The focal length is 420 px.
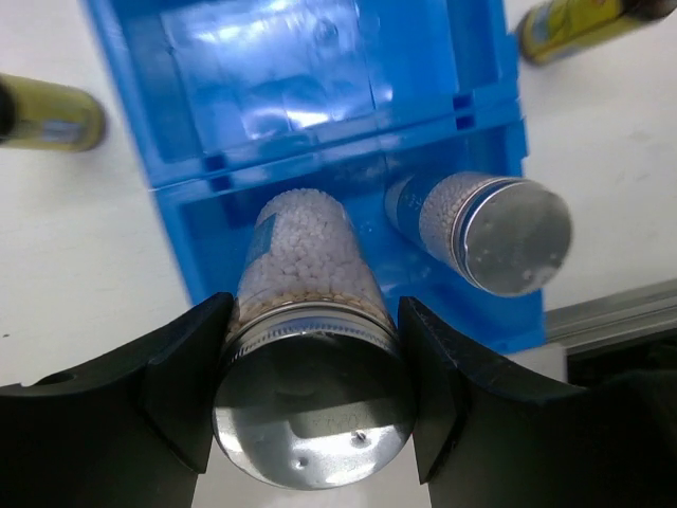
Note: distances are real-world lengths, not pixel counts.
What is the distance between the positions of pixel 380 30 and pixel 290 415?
29.4 centimetres

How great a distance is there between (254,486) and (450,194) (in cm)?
33.3

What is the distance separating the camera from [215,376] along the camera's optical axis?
10.9 cm

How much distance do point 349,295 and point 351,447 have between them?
0.135 feet

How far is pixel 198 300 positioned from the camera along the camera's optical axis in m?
0.232

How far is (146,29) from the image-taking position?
260 mm

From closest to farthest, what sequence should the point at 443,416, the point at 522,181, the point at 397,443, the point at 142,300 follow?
1. the point at 443,416
2. the point at 397,443
3. the point at 522,181
4. the point at 142,300

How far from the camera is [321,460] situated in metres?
0.109

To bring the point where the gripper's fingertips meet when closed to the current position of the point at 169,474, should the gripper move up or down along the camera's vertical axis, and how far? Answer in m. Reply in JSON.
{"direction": "down", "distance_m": 0.031}

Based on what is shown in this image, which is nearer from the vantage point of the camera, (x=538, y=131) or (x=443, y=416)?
(x=443, y=416)

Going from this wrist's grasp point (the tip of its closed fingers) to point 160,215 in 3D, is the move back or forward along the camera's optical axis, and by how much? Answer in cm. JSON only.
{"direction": "forward", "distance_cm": 6.8}

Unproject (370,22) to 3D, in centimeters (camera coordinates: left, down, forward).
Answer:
(-3.0, -17.4, 30.5)

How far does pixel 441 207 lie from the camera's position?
22.8 cm

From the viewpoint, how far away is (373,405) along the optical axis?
0.347 ft

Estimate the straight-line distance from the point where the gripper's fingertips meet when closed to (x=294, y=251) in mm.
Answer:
21

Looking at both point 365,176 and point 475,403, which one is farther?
point 365,176

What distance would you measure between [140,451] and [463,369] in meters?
0.063

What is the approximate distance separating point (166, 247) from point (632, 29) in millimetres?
344

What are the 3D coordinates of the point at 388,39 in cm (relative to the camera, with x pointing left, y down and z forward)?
(-4.4, -16.3, 30.9)

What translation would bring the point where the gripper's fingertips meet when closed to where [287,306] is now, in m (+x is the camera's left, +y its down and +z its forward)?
(0.007, -0.003, -0.035)

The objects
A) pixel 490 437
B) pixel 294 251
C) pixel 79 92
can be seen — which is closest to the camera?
pixel 490 437

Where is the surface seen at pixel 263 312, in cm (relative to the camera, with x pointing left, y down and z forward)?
(1.8, 1.5, 11.5)

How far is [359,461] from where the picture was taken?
0.109 metres

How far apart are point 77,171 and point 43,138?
7.6 cm

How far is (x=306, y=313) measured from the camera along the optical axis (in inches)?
4.31

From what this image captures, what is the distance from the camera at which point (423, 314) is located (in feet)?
0.394

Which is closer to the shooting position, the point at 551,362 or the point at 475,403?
the point at 475,403
